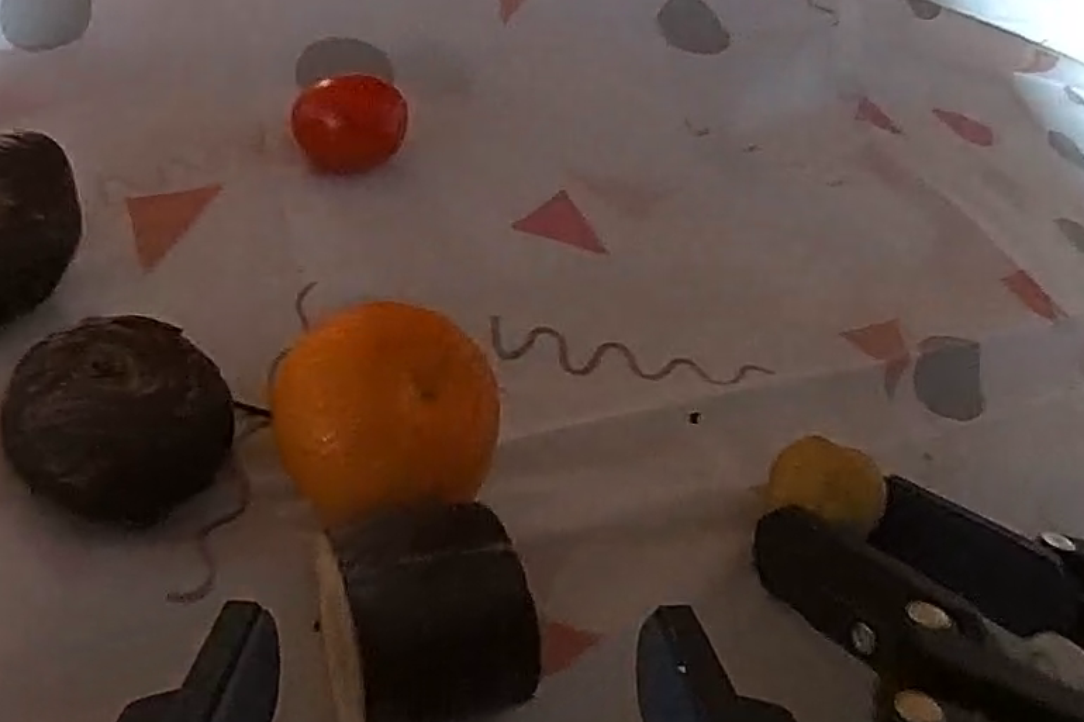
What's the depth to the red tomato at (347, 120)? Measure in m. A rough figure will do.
0.22 meters

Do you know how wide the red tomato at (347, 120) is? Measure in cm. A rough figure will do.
3 centimeters

